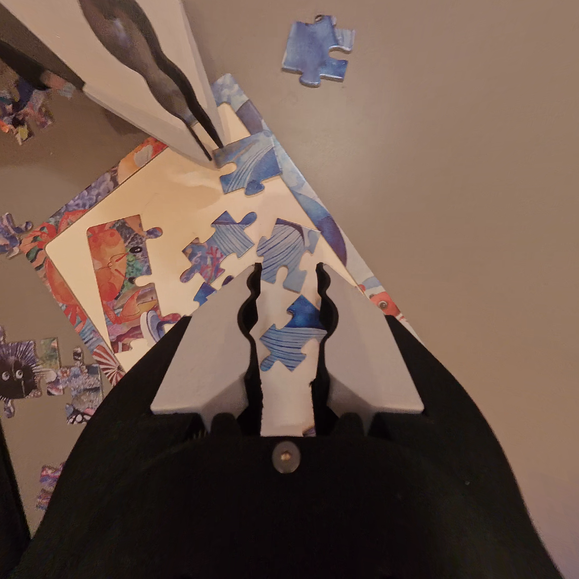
ok so pixel [437, 492] and pixel [470, 356], which one is further away from the camera in this shot
Return JSON.

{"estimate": "pixel [470, 356]"}

Find the depth of pixel [159, 249]. In inches, please. Return JSON.

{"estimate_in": 7.5}

distance pixel [159, 249] and pixel [437, 492]
In inches, please. Return JSON.

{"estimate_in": 8.1}

Not the pixel distance, the real one: how far is pixel [422, 268] from pixel [177, 277]? In inches, please. Return JSON.

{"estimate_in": 7.2}

What's the range from the camera to pixel [404, 56]? In inches, please. Return JSON.

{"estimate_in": 6.7}

How much distance separates the camera from pixel [177, 277]? In inches, please. Return JSON.

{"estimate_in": 7.4}

How far into the scene is pixel [494, 87], counting from the camera? In inches, please. Return JSON.

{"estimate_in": 6.5}

what is distance of pixel [422, 268] to the camera
In inches, please. Return JSON.

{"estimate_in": 6.8}

